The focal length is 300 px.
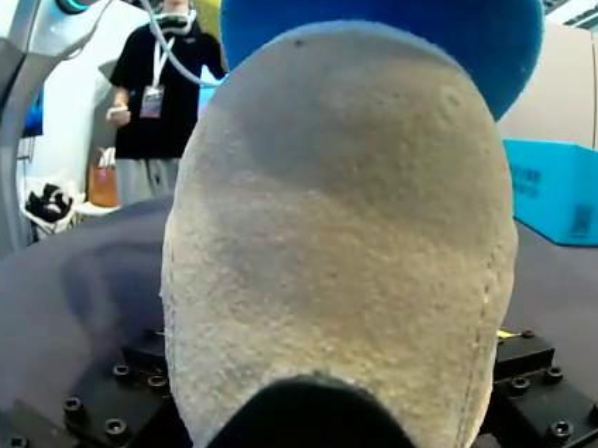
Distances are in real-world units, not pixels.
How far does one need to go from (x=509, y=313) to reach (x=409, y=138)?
0.194 m

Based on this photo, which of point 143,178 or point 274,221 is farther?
point 143,178

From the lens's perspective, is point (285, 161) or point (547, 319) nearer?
point (285, 161)

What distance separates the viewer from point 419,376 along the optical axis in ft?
0.135

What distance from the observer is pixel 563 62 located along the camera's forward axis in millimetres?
1112

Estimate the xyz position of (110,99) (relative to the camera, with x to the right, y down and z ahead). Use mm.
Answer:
(-1830, -1127, 2221)

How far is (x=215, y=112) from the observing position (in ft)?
0.190

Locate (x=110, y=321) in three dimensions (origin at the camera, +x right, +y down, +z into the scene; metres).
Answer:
(-0.122, 0.063, 0.155)

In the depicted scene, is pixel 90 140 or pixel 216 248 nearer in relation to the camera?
pixel 216 248

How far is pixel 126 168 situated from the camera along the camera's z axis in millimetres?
1051

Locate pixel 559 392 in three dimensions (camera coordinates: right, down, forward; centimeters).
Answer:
(6.1, 4.3, 4.2)

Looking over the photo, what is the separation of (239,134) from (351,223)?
2.7 centimetres

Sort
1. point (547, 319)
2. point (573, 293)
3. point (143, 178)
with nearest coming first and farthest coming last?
1. point (547, 319)
2. point (573, 293)
3. point (143, 178)

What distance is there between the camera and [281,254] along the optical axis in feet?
0.154

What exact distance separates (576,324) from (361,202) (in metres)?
0.220

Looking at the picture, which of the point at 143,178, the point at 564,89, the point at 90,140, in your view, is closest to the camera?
the point at 143,178

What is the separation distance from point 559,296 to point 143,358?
0.933 feet

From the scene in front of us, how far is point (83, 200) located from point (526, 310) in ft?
7.929

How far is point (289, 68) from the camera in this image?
2.02 inches

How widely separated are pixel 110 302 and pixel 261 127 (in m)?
0.192

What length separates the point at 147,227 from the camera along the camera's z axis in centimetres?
32.7

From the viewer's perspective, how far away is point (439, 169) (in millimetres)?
46

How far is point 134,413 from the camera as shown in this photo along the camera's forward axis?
50mm
